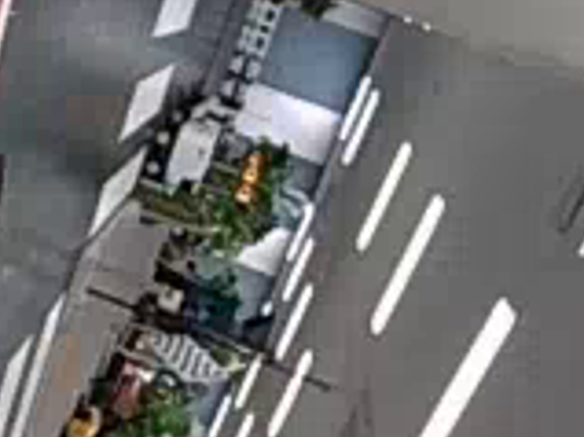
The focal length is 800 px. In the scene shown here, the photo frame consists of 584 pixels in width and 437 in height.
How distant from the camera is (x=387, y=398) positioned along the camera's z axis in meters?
6.02

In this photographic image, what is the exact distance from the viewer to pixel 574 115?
15.992ft

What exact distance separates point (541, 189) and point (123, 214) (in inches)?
188.88

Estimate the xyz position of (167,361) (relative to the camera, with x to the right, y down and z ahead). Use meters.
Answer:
(-1.879, 2.154, 11.751)

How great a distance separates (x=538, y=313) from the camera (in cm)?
416.3

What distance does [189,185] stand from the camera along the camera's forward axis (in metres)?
9.54

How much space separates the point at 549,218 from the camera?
4556mm

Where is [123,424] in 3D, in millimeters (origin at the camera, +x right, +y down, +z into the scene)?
(-2369, 2903, 10831)

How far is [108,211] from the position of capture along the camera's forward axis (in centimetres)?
769.5

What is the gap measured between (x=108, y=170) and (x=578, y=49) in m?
5.29

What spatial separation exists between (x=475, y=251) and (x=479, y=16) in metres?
3.49

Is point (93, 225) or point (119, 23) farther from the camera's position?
point (93, 225)

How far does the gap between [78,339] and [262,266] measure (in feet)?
18.97

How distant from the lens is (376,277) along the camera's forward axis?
26.334 ft

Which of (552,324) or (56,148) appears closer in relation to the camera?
(552,324)

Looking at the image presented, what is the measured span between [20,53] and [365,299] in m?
5.15

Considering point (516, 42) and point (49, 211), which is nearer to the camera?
point (516, 42)

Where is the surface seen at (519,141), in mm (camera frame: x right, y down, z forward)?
(1439, -485, 5646)

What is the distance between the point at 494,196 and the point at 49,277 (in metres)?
3.23

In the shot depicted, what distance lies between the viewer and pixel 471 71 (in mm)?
7831

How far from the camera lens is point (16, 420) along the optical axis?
653.8 cm

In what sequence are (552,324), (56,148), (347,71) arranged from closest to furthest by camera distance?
(552,324) < (56,148) < (347,71)

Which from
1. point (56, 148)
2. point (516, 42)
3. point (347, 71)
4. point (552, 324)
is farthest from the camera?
point (347, 71)
